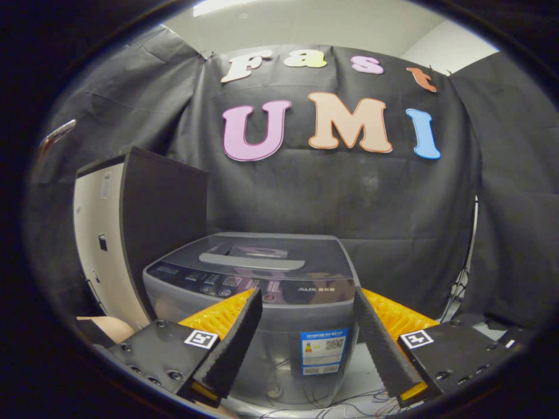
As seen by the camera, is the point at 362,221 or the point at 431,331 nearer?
the point at 431,331

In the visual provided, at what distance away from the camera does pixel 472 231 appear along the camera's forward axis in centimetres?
57.5

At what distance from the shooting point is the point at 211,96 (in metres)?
0.72

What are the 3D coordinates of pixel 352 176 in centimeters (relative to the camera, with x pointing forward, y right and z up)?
(62.5, 25.2, 13.8)

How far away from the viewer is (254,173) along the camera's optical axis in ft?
2.23

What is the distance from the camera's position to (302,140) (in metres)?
0.65

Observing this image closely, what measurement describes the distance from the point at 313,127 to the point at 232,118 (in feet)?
1.11

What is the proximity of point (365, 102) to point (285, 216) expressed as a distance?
61.9 cm

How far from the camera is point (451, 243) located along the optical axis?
0.57 metres

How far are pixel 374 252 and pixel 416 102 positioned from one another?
2.661 ft

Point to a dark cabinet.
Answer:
(137,233)

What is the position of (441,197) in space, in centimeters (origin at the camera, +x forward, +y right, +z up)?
(56.4, 63.9, 6.5)

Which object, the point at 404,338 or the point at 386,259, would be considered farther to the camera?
the point at 386,259

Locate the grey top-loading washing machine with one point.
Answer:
(280, 303)

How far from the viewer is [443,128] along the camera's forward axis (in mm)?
552

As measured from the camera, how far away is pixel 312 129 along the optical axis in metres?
0.64

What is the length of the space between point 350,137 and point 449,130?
538 millimetres

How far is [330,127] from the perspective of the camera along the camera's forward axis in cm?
63.1
